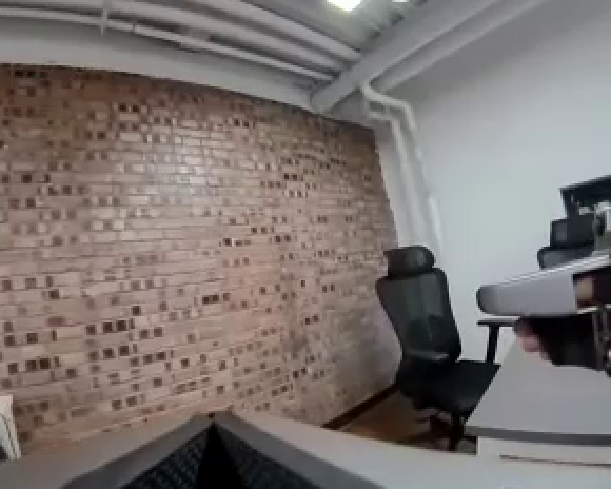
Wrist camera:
Q: Could you figure out which of pixel x=190, y=26 and pixel x=399, y=232 is farther away?
A: Pixel x=399, y=232
Q: What's the camera's distance to pixel x=156, y=268 (feet)? Round it.
A: 4 ft
Q: Tell me which of pixel x=152, y=1 and pixel x=462, y=300 sits nearer to the lens.
A: Pixel x=152, y=1
Q: Tell me the distance from the viewpoint to pixel x=475, y=283. (in feet) Round it.
A: 8 ft
Q: Depth to pixel x=325, y=157, please. (in feet) Round it.
A: 8 ft
